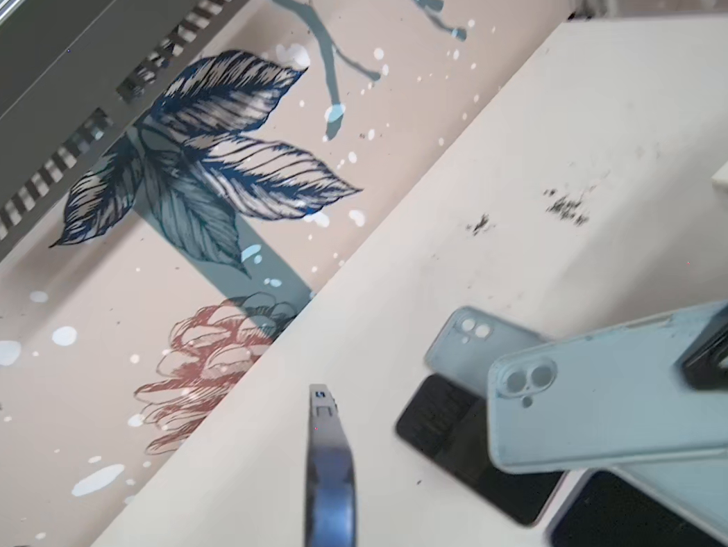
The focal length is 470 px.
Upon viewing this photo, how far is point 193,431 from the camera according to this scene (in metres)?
0.622

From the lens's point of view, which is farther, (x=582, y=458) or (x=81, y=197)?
(x=81, y=197)

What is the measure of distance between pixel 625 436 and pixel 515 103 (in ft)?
1.710

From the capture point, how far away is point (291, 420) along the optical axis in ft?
1.747

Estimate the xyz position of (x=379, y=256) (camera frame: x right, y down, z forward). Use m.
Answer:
(0.018, -0.018, 0.633)

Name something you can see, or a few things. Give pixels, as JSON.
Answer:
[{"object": "dark blue phone", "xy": [329, 525]}]

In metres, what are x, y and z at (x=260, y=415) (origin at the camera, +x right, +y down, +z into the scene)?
(-0.130, 0.166, 0.560)

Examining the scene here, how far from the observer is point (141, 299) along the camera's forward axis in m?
0.536

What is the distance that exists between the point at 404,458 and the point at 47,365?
0.409 m

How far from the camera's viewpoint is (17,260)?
1.489 ft

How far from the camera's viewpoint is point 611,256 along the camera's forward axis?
1.545ft

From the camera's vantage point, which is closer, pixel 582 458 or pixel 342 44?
pixel 582 458

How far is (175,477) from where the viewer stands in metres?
0.566

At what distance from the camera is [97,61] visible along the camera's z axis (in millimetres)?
303

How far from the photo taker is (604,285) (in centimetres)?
45.5

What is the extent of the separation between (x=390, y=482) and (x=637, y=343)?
0.814 feet

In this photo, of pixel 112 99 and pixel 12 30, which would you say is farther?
pixel 12 30

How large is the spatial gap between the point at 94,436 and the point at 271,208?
351 mm
